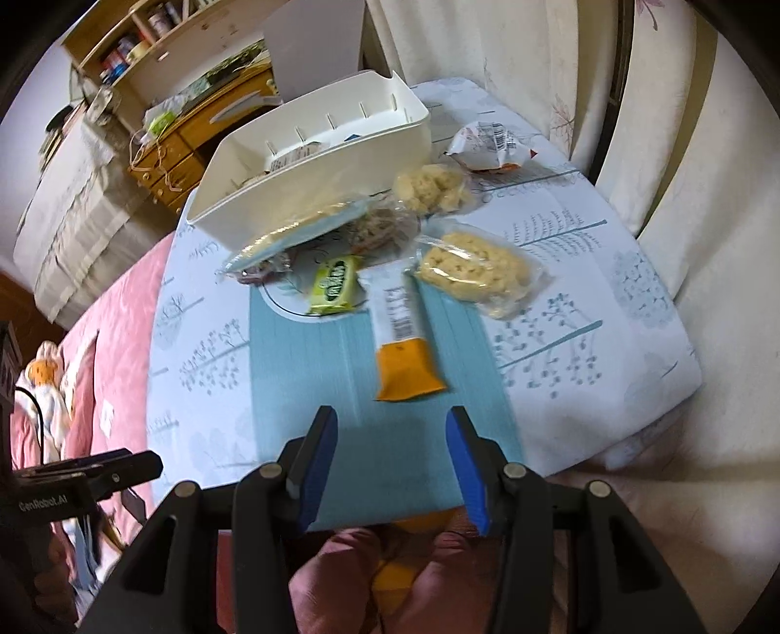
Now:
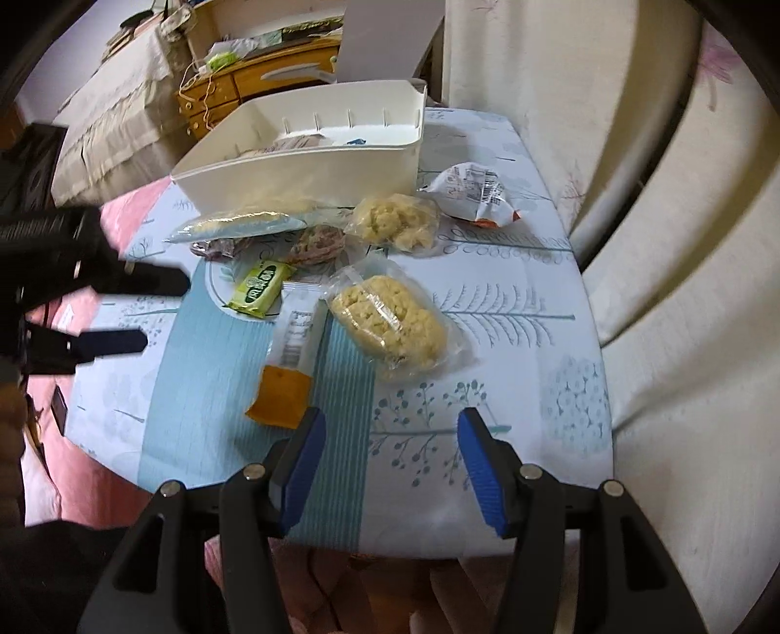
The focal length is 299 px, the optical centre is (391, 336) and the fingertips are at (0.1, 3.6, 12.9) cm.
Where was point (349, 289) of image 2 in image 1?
[430, 252]
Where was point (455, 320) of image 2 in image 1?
[523, 251]
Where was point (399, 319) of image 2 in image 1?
[487, 260]
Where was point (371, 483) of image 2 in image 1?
[519, 411]
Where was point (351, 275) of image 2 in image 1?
[425, 240]
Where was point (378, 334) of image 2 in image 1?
[475, 279]
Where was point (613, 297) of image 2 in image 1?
[631, 192]
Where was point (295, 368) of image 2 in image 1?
[412, 337]
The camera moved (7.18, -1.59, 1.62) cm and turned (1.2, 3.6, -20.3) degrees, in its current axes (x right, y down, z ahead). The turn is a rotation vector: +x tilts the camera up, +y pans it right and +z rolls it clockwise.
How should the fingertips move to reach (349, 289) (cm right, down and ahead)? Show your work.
Match in image 1: (430, 252)
Lens distortion: small
Corrected for the turn = (430, 252) rotated by (-1.2, -3.6, 20.3) degrees = (436, 274)
Disparity in x = 436 - 349 = 87 px
Pixels from centre = 436 - 391 = 45 px
Depth = (focal length · move right - pixels from centre · move ahead) / disparity = (299 · 7.18 - 45 · 1.62) / 87 = (2146.82 - 72.9) / 87 = 2073.92 / 87 = 23.8 cm
Right of the camera = (x - centre x) · depth / focal length = (349 - 391) · 23.8 / 299 = -3.3 cm
Down from the camera = (y - centre y) · depth / focal length = (289 - 336) · 23.8 / 299 = -3.7 cm
From the fingertips = (right, down, depth) - fingertips = (-3.3, -3.7, 23.8) - (0.1, 3.6, 12.9) = (-3.4, -7.3, 10.9) cm
Would closing now pinch that exact spot? no
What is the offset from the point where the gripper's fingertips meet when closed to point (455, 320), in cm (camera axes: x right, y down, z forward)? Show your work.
Match in image 1: (523, 251)
Lens distortion: too large to triangulate
Estimated depth ≈ 24.7 cm
Right of the camera = (x - centre x) · depth / focal length = (455 - 391) · 24.7 / 299 = 5.3 cm
Down from the camera = (y - centre y) · depth / focal length = (320 - 336) · 24.7 / 299 = -1.3 cm
From the fingertips = (right, down, depth) - fingertips = (5.3, -1.3, 24.7) - (0.1, 3.6, 12.9) = (5.2, -4.9, 11.8) cm
Would closing now pinch that exact spot? no
